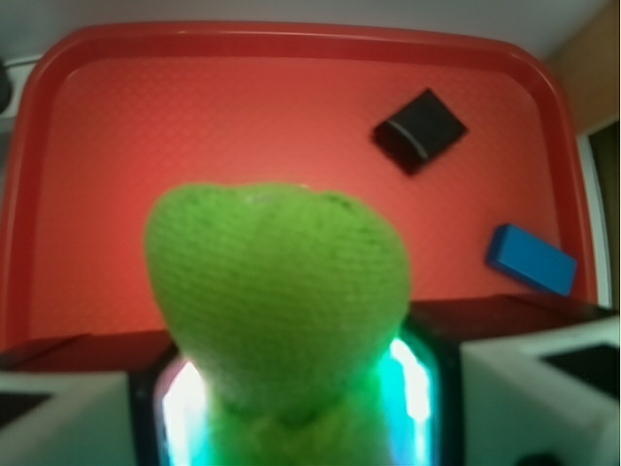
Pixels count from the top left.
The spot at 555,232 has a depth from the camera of 21.7 centimetres.
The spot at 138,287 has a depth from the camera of 20.0 centimetres.
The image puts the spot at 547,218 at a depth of 21.9 centimetres.
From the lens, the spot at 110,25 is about 21.0 centimetres away.
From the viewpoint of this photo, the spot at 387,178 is 21.8 centimetres away.
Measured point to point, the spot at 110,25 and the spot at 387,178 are 22.2 centimetres apart.
